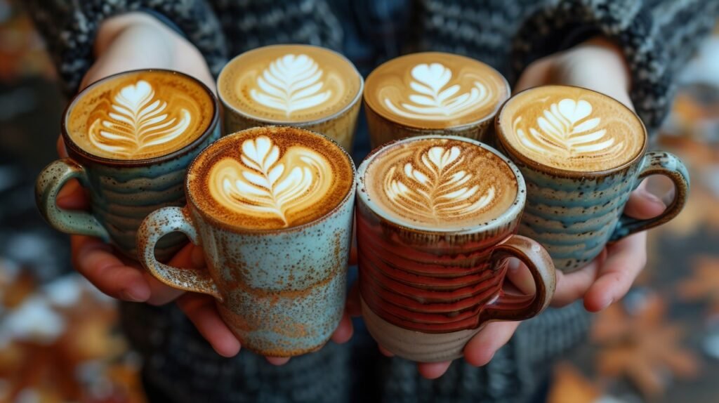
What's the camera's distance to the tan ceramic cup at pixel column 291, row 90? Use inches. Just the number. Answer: 23.3
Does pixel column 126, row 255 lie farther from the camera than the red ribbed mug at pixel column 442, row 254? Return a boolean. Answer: True
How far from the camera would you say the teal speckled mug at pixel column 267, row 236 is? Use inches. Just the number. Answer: 19.1
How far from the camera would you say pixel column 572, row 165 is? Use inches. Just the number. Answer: 20.7
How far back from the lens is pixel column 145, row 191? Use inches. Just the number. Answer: 21.2
